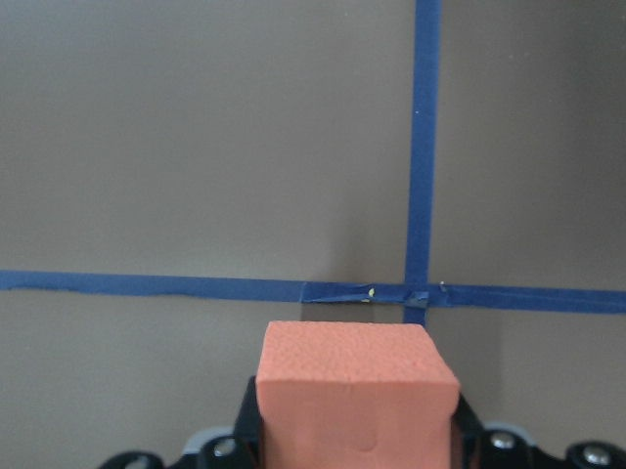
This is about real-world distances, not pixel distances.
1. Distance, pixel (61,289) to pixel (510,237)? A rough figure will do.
approx. 214 millimeters
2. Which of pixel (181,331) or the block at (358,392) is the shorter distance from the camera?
the block at (358,392)
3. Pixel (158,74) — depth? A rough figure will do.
approx. 216 millimeters
